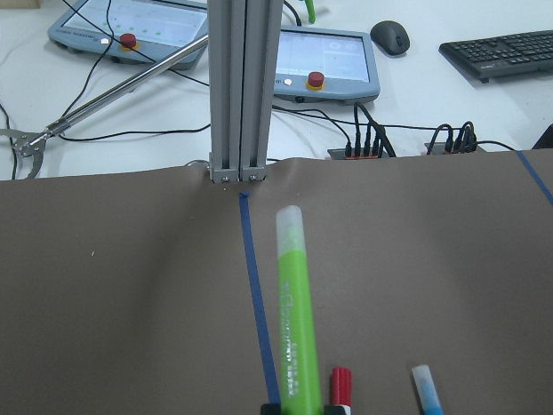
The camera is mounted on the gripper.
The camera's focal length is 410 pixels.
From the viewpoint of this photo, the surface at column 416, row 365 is 15.2 inches away.
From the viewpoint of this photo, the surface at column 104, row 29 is 31.9 inches away.
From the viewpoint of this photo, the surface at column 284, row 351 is 6.8 inches away.
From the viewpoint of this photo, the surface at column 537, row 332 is 16.5 inches away.
